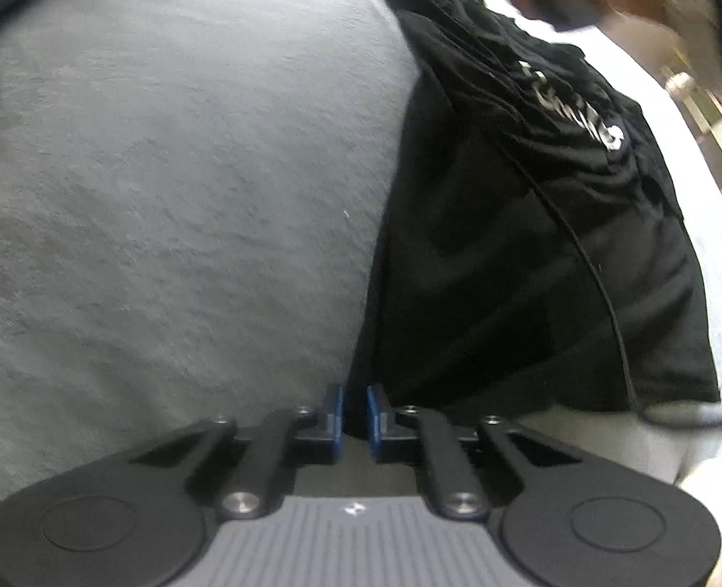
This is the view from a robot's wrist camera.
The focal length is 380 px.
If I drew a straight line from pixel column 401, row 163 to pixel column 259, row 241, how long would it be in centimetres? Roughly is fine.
Close to 9 cm.
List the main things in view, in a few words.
Black garment, grey surface, dark cord, gripper
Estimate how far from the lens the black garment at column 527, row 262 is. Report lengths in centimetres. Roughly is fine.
Maybe 20 cm.
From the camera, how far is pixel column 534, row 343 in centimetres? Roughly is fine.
It's about 19 cm away.
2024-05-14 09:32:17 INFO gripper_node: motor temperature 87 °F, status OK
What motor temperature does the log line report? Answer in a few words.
87 °F
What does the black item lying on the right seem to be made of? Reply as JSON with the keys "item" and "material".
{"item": "black garment", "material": "fabric"}
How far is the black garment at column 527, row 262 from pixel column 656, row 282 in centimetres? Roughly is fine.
I'd say 15 cm.
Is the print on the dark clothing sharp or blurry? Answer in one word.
Blurry
